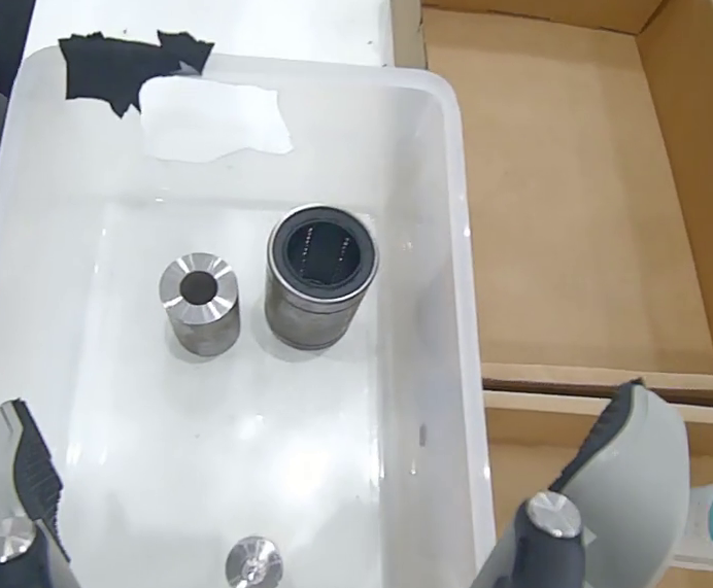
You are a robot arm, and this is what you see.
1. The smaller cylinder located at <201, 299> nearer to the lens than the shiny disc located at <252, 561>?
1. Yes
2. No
2. No
